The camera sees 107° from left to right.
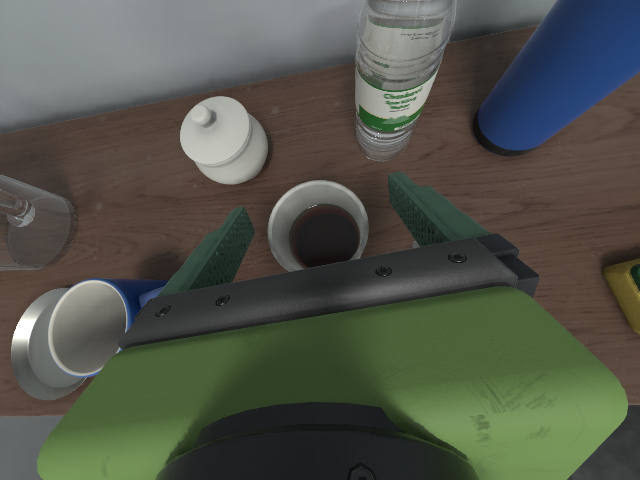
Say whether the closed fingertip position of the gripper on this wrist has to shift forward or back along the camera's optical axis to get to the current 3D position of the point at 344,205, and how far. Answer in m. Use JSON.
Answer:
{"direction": "forward", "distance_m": 0.036}

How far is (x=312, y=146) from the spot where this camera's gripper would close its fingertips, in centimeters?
15.0

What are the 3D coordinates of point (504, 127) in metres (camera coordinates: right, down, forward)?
(0.181, -0.111, 0.231)

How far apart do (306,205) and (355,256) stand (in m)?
0.081

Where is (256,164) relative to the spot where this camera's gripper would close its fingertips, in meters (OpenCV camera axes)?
(-0.070, -0.058, 0.082)

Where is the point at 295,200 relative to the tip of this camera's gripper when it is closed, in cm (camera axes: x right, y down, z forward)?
(-1.9, -0.7, 2.2)

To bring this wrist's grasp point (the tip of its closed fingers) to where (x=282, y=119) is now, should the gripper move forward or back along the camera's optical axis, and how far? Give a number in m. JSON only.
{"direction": "forward", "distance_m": 0.131}

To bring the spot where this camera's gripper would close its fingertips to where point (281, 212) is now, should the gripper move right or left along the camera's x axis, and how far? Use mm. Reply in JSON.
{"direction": "left", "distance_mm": 31}

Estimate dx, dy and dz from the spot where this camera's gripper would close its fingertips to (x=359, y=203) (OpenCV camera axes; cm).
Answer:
(3.2, -0.1, -0.3)

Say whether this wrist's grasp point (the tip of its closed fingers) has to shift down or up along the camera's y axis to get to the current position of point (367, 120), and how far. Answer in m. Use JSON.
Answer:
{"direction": "up", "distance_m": 0.085}

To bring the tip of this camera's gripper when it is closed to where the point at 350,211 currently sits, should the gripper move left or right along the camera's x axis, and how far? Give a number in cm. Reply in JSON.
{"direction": "right", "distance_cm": 3.1}

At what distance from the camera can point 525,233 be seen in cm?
24.9

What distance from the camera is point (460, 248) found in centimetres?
7.0

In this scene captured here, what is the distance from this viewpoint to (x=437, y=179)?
0.272 meters

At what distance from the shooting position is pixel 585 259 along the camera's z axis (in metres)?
0.237

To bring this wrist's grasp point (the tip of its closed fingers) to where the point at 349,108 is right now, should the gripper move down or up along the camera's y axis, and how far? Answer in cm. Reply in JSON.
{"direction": "up", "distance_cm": 14.2}

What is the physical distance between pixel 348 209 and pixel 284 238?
0.216 ft

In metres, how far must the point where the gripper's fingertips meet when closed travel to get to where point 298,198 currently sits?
0.030

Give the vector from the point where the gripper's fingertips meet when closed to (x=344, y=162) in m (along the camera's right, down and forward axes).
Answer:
(0.032, -0.069, 0.108)
